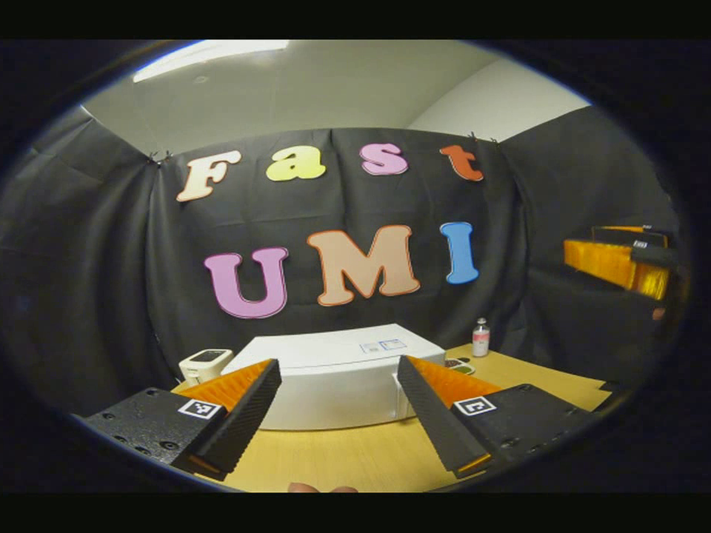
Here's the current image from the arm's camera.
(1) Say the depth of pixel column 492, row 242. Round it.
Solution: About 68 centimetres
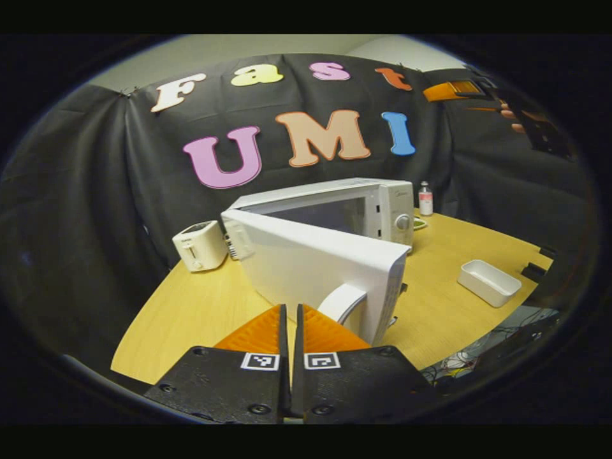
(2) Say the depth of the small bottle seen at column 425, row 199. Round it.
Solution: About 74 centimetres
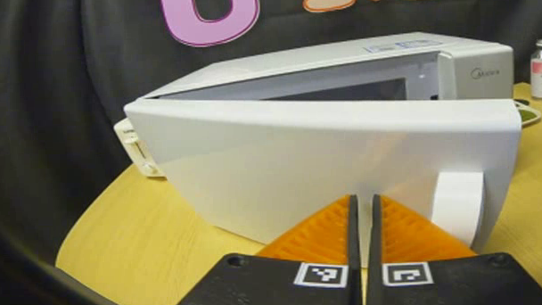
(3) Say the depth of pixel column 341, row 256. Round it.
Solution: About 10 centimetres
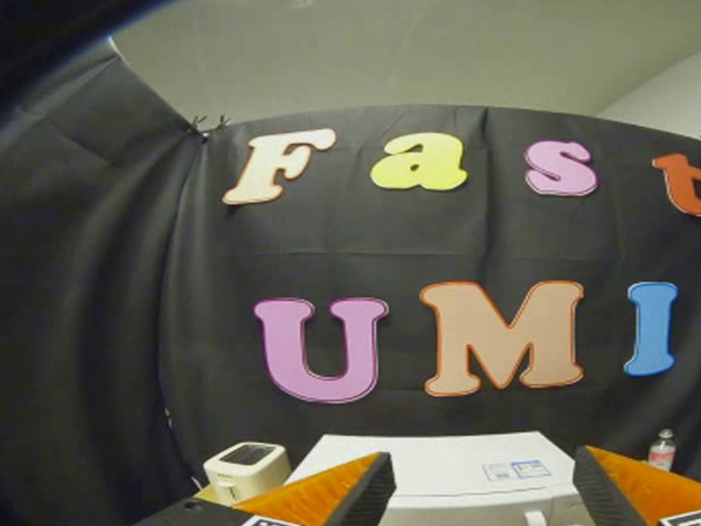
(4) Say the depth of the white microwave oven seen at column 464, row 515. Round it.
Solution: About 26 centimetres
